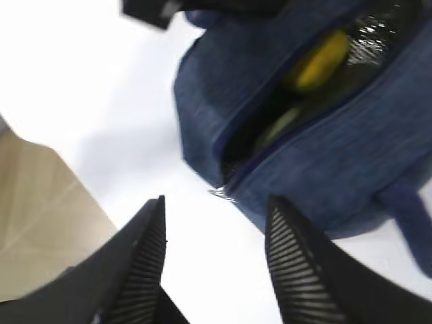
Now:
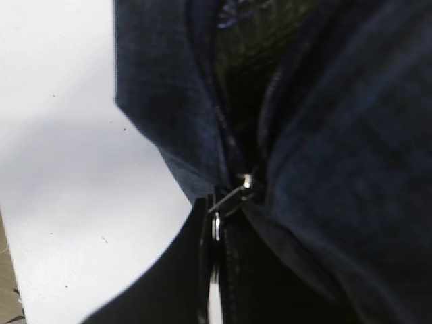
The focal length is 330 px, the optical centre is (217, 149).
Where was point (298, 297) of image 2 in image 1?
on the gripper
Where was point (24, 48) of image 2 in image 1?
[10, 94]
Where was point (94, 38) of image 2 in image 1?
[62, 79]
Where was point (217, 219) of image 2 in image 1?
moved
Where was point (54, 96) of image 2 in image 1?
[51, 131]
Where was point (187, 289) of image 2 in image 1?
on the gripper
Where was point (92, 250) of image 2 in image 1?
[115, 224]
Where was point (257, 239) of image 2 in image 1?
on the gripper
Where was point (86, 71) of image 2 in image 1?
[67, 109]
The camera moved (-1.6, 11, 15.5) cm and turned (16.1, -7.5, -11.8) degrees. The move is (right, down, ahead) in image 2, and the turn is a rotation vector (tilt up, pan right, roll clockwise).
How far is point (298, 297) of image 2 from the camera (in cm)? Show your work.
Match in image 1: it moves with the camera, so can't triangulate
Depth ~ 6.3 cm
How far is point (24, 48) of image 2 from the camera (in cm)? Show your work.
Match in image 1: (10, 94)
Lens distortion: small
Without the rotation = (10, 94) rotated by (-16.1, 7.5, 11.8) degrees = (74, 154)
Shift in y = 154 - 48 = 106 px
Pixels from centre = 154 - 149 = 5 px
Depth = (focal length * move down - pixels from centre * move ahead) / shift = (330 * 11 - 5 * 15.5) / 106 = (3630 - 77.5) / 106 = 3552.5 / 106 = 33.5 cm
